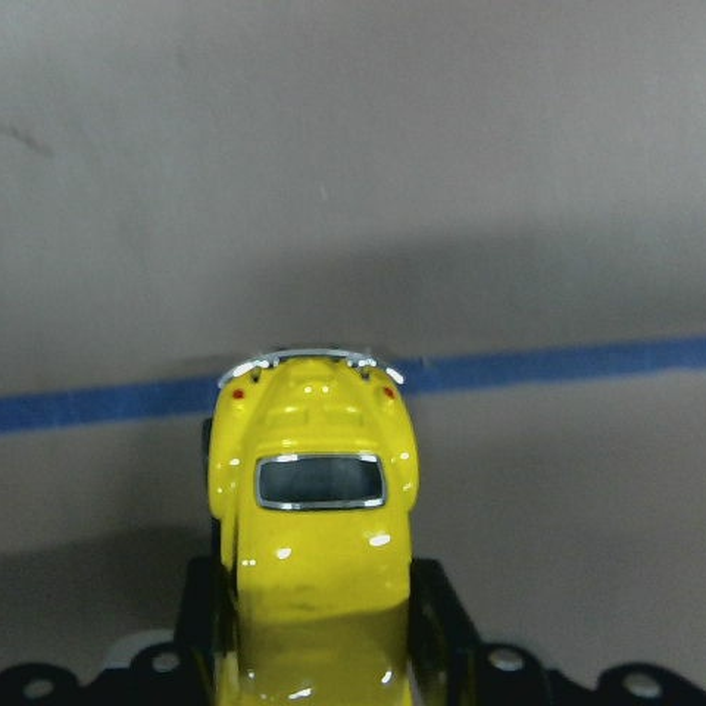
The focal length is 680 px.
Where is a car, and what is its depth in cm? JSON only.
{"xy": [312, 464], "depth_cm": 14.2}
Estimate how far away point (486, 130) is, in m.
0.166
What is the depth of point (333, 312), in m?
0.173
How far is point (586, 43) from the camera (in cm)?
16.3
